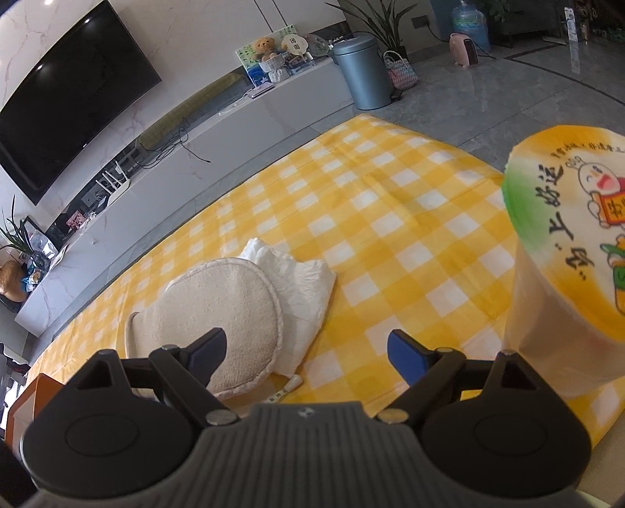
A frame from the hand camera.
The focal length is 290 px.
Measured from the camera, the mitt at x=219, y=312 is 23 cm away.
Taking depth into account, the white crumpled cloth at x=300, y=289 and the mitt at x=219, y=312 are 8 cm apart.
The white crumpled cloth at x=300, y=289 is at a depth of 27 cm.
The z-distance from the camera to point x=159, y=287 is 42 cm.
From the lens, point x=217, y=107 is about 153 cm away.
